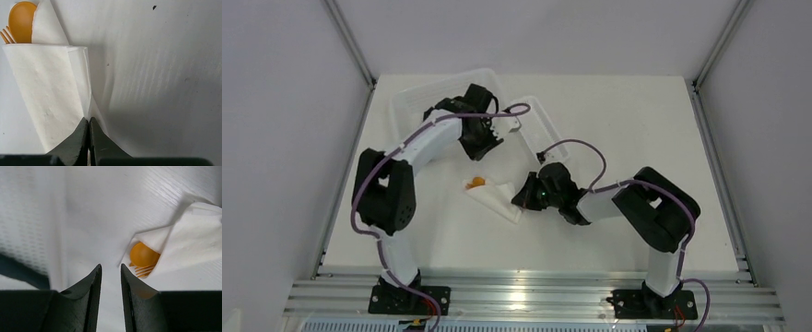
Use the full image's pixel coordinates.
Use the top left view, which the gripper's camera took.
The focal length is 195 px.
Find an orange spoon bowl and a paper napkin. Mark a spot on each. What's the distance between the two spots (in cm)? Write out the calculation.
Orange spoon bowl: pixel (21, 20), depth ≈ 18.8 cm
Paper napkin: pixel (49, 92), depth ≈ 17.8 cm
Offset across the image ≈ 7.6 cm
Depth offset = 18.8 − 17.8 = 1.0 cm
Straight-line distance = √(offset across the image² + depth offset²) = √(7.6² + 1.0²) = 7.7 cm
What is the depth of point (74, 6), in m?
0.160
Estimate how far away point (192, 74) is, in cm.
10.4
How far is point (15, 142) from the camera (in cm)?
26.6
